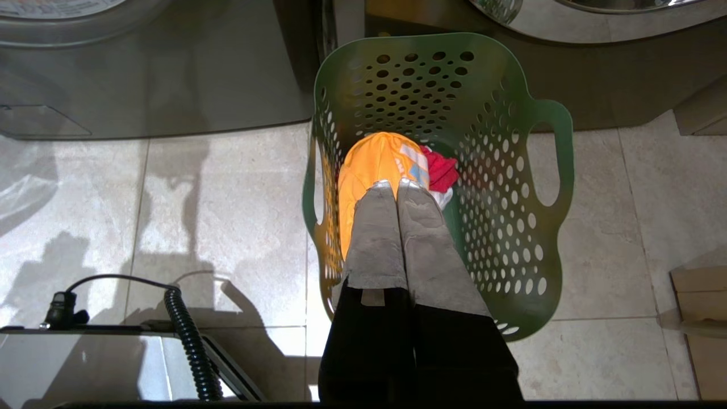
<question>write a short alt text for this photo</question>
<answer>a robot gripper reaches into a green laundry basket with orange and red cloth inside.</answer>
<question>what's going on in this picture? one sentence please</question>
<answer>a gripper is over some bright clothes in a green plastic basket on a tiled floor, with what look like front-loading washing machines behind it.</answer>
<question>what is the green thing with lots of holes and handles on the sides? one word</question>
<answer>basket</answer>
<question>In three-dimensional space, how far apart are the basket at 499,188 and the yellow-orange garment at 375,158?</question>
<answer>198 millimetres.</answer>
